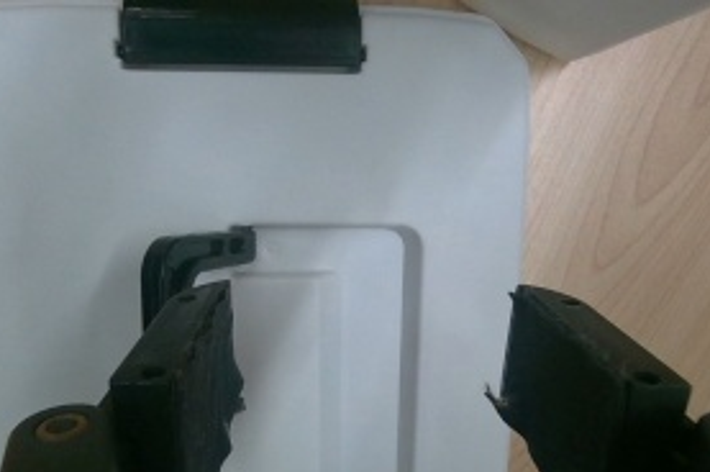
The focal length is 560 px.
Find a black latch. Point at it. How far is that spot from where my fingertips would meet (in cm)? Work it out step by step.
Where the fingertips would meet: pixel (368, 345), depth ≈ 11.4 cm
Black latch: pixel (272, 34), depth ≈ 15.9 cm
Forward = object depth - fingertip depth = 15.9 - 11.4 = 4.5 cm
Right of the fingertips ≈ -2.3 cm
Down from the fingertips ≈ -8.6 cm
Distance = √(forward² + right² + down²) = √(4.5² + (-2.3)² + (-8.6)²) = 10.0 cm
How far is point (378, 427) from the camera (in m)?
0.190
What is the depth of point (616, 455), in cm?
7.5
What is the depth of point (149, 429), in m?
0.075
